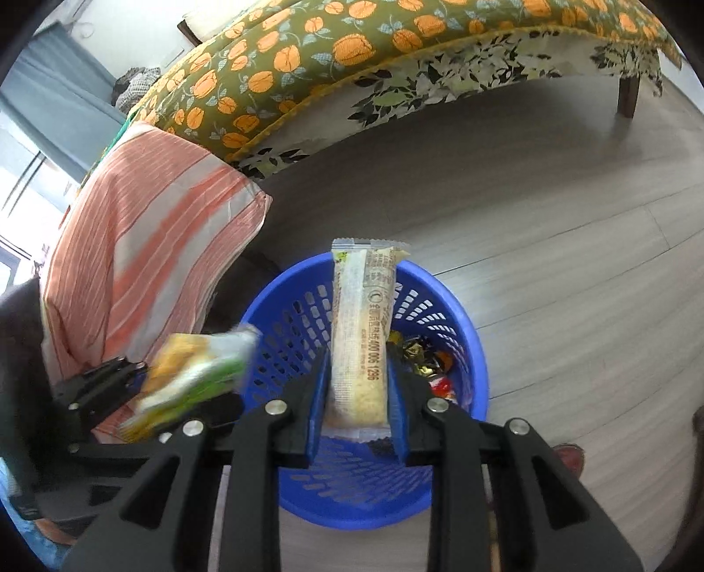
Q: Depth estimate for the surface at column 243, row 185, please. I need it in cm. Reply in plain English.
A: It's about 39.3 centimetres away.
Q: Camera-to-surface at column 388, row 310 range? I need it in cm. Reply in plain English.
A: About 11.8 centimetres from the camera.
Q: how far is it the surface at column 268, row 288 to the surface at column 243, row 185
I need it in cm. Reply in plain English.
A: approx 22.6 centimetres
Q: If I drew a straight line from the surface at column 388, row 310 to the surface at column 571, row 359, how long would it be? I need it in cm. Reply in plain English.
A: Roughly 40.7 centimetres.
